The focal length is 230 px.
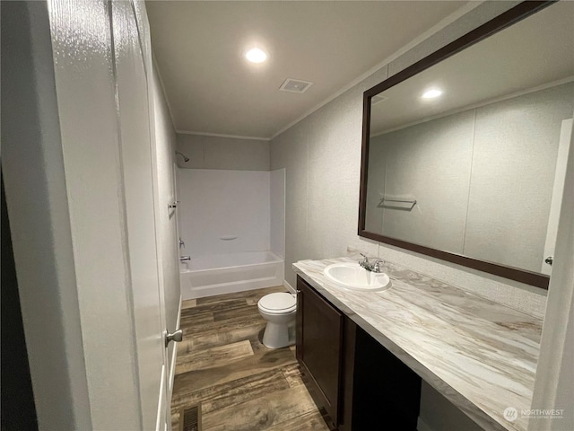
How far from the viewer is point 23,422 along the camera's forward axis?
0.22 meters

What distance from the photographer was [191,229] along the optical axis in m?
3.63

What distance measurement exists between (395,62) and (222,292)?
3.16 metres

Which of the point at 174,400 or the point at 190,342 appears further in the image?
the point at 190,342

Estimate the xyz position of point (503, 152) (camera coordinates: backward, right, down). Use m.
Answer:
(-1.06, 1.00, -0.29)

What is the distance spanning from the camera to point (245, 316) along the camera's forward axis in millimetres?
2664

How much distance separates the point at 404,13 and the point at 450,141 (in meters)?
0.71

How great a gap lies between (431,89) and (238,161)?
9.52 ft

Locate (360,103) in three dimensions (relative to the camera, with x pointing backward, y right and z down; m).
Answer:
(-1.81, 0.58, -0.88)

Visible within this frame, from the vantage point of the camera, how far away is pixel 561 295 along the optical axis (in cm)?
37

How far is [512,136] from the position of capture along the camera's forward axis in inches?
40.6

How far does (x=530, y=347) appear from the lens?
2.87ft

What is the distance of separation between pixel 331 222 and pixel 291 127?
149 cm

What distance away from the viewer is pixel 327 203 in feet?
7.48

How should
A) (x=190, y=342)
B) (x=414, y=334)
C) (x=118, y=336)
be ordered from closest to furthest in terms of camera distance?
(x=118, y=336)
(x=414, y=334)
(x=190, y=342)

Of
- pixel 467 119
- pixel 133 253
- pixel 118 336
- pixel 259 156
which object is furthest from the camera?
pixel 259 156

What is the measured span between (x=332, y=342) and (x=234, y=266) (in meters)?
2.27

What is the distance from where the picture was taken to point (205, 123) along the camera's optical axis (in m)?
3.01

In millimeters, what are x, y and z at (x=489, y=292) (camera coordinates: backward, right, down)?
(-1104, 975, 370)

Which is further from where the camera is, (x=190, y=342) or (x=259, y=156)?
(x=259, y=156)

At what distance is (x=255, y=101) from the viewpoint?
229 cm

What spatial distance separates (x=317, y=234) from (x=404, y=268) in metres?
1.08

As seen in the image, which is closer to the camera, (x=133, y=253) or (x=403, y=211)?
(x=133, y=253)
